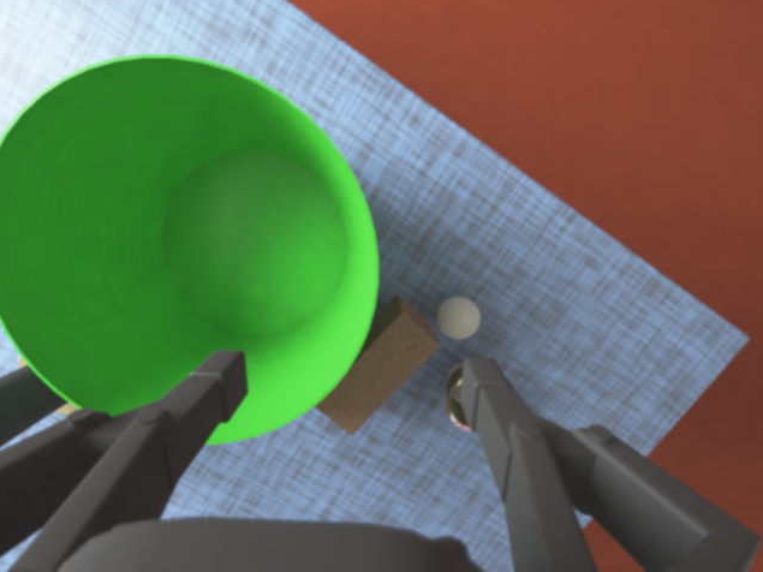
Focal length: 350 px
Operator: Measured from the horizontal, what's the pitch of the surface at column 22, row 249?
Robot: Approx. 81 degrees
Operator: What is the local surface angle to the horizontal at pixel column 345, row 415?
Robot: Approx. 0 degrees
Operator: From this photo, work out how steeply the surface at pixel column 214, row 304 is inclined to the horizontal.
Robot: Approx. 0 degrees
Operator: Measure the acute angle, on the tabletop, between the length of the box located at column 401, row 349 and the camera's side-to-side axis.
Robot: Approx. 48 degrees
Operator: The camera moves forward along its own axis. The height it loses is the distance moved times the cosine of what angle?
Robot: Approx. 12 degrees
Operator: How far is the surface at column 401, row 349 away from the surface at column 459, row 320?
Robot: Approx. 2.4 inches
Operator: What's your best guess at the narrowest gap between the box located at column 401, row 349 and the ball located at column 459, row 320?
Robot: Approx. 0.3 inches
